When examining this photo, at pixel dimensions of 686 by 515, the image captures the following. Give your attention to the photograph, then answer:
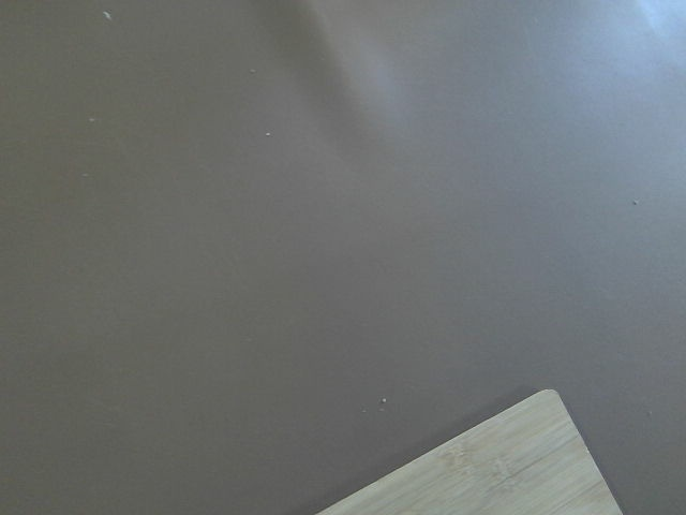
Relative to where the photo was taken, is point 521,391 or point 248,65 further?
point 248,65

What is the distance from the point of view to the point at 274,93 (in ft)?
1.296

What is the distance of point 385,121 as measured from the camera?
16.00 inches

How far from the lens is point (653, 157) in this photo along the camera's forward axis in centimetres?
45.3

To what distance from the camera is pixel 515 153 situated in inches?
16.64

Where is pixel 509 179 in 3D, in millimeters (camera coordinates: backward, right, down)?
(-413, 138, -67)

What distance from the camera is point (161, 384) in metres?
0.309

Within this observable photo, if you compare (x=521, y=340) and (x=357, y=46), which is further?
(x=357, y=46)

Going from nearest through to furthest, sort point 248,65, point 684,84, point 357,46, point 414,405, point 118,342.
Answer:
point 118,342, point 414,405, point 248,65, point 357,46, point 684,84

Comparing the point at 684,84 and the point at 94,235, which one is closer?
the point at 94,235

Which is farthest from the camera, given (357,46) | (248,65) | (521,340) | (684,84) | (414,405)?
(684,84)

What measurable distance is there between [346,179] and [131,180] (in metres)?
0.155

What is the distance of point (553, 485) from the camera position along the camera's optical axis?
1.097 ft

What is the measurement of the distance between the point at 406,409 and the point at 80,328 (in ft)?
0.706

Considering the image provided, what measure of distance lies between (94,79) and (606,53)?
461mm

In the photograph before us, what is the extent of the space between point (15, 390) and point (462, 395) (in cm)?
28.1

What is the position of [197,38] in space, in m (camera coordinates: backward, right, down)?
(-0.398, -0.116, -0.178)

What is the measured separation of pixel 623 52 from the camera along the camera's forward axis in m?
0.490

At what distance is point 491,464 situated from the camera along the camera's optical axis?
1.085 feet

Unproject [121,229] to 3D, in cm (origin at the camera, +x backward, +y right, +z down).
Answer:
(-33.6, -15.0, -2.1)

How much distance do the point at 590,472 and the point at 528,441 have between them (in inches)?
1.91

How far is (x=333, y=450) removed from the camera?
0.316 metres

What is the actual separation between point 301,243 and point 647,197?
310 mm
